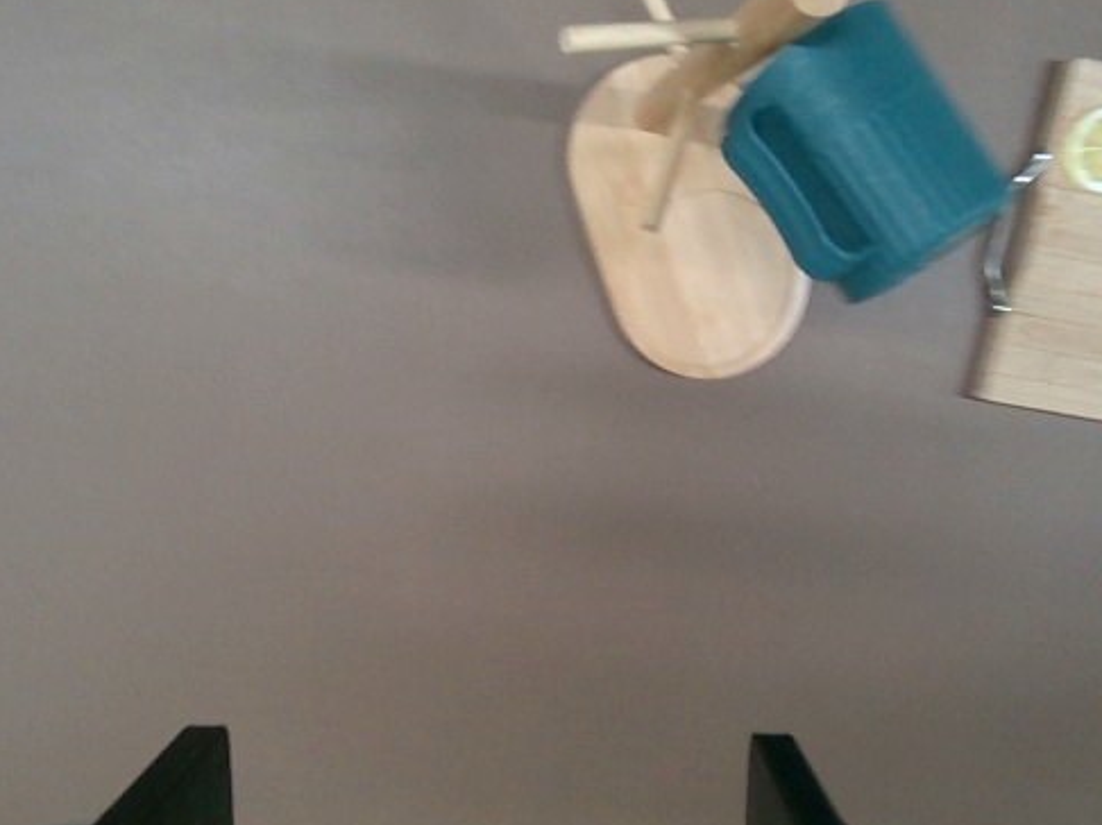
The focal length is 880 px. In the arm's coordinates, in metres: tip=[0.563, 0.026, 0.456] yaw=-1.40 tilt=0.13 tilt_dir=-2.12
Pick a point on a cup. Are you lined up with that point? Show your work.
Cup: at (862, 148)
Spot straight below the gripper: (467, 427)
Gap right in the picture ≈ 0.154 m
Gap up in the picture ≈ 0.143 m
Picture right, in the arm's axes = (cos(yaw), sin(yaw)) = (cos(-1.40), sin(-1.40)) = (0.170, -0.985)
Picture up, in the arm's axes = (-sin(yaw), cos(yaw)) = (0.985, 0.170)
Move = gap right · picture right + gap up · picture up = 0.154 · (0.170, -0.985) + 0.143 · (0.985, 0.170) = (0.167, -0.127) m
New position = tip + move = (0.563, 0.026) + (0.167, -0.127) = (0.730, -0.101) m
Length of the move = √(0.167² + (-0.127)²) = 0.210 m
Lined up (within 0.02 m)? 0.210 ≥ 0.02, so no
